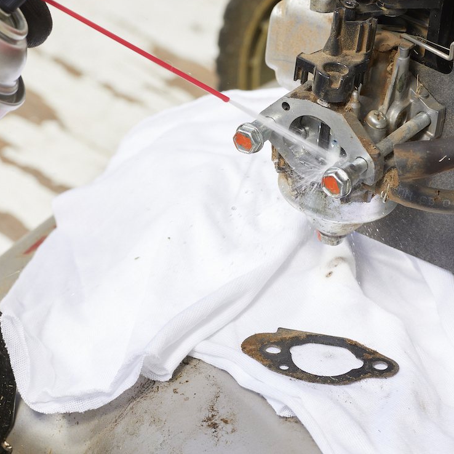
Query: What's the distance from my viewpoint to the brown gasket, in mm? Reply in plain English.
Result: Roughly 523 millimetres.
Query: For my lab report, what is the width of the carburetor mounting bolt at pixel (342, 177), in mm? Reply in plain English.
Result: roughly 13 millimetres
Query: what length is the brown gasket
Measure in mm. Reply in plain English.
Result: 81 millimetres, roughly.
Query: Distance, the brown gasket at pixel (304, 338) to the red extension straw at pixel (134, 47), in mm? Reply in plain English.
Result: About 171 millimetres.
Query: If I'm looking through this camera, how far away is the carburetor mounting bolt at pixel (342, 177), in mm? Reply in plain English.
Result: It's 443 millimetres away.
